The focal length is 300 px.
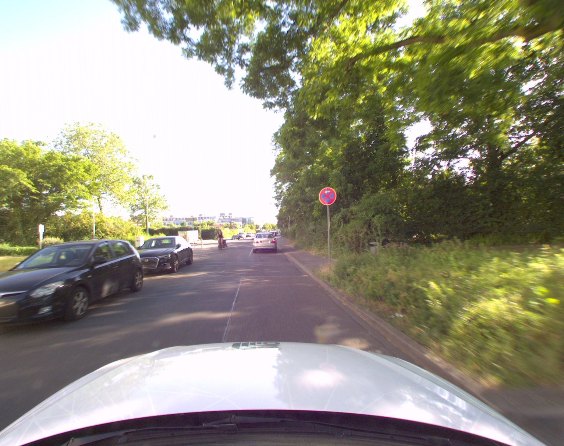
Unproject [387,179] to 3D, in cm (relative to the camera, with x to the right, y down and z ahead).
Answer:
(704, -291, 2101)

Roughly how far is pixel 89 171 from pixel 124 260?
90.7 feet

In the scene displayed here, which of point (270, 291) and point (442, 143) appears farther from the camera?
point (442, 143)

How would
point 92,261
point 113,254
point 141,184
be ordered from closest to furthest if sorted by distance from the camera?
point 92,261, point 113,254, point 141,184

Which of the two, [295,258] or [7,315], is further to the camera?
[295,258]

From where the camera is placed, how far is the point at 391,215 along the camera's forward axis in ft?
49.3

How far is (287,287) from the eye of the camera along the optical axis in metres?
7.98

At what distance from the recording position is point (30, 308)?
4.40 meters

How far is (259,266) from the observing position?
41.6ft

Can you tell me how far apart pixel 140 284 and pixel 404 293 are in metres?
6.57

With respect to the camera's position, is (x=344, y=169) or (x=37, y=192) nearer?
(x=344, y=169)

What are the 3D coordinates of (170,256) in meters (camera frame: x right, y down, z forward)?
(-4.33, 1.29, 11.00)

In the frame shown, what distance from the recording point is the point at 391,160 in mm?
20606

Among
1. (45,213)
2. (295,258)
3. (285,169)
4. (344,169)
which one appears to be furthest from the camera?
(45,213)

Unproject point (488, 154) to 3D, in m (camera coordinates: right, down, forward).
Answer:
(11.19, -3.66, 17.53)

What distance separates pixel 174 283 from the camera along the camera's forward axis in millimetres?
8655

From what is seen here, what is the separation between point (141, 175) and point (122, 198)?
12.5 meters

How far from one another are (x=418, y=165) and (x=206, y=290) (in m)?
12.9

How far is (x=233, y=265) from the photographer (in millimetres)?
13349

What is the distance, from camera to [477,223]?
52.0ft

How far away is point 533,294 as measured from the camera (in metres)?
4.40

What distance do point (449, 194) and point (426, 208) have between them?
1.23 metres

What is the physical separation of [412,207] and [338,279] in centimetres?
1050
